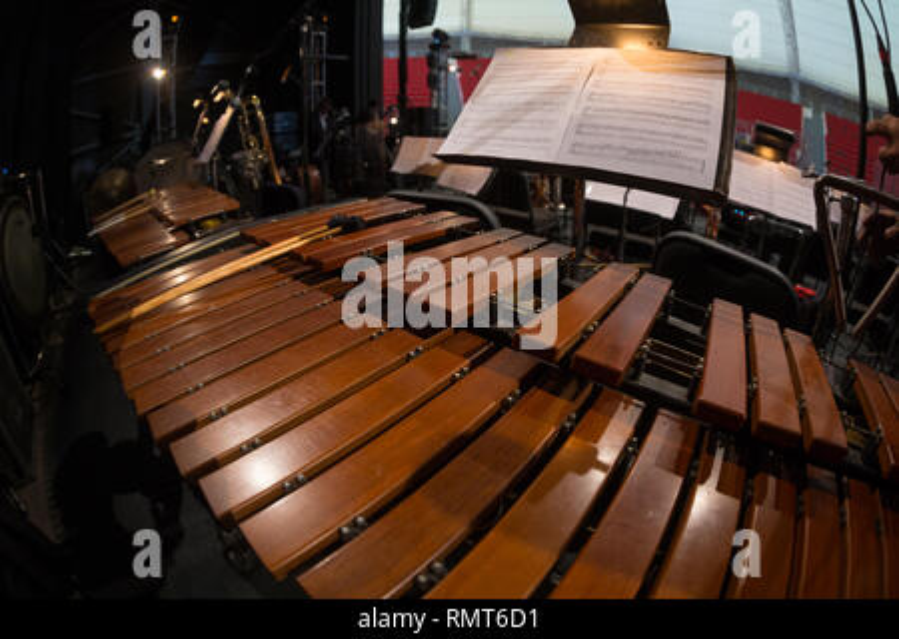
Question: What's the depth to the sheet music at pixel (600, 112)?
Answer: approx. 35.5 in

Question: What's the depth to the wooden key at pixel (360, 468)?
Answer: approx. 26.1 in

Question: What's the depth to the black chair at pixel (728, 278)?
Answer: approx. 50.3 in

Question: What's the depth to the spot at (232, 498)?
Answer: approx. 24.9 in

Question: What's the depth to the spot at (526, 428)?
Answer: approx. 28.2 in

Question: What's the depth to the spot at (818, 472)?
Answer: approx. 27.3 in

